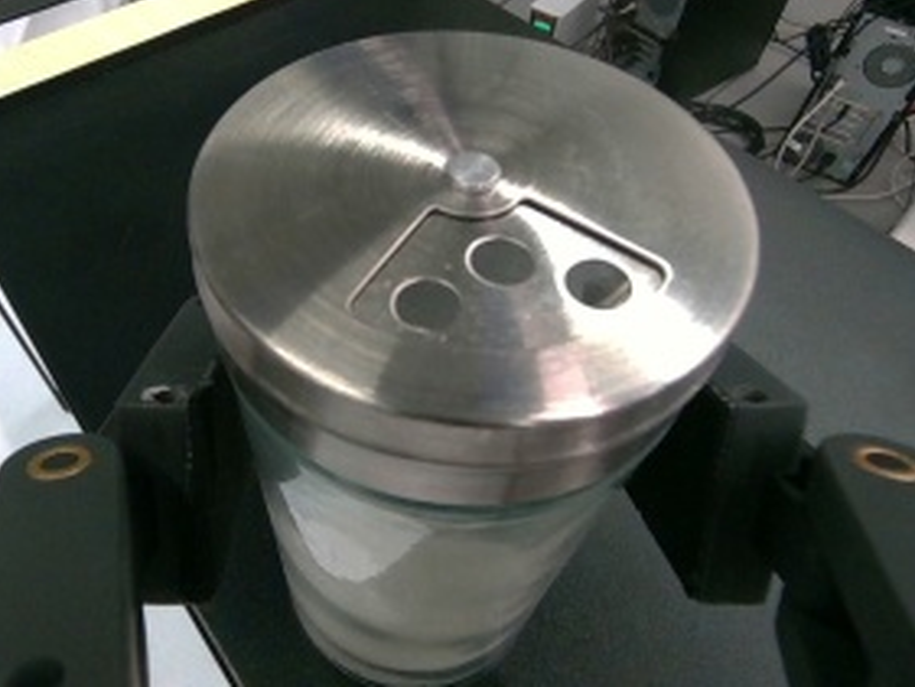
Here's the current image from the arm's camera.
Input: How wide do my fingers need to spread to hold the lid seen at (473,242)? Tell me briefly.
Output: Looks like 1.4in.
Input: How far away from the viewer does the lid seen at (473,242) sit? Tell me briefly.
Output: 1.9in, roughly.
